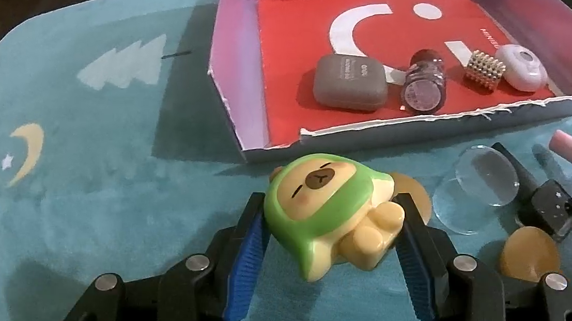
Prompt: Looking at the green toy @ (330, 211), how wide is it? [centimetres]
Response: 4.1 centimeters

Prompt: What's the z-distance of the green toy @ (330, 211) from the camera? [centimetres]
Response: 9.2 centimeters

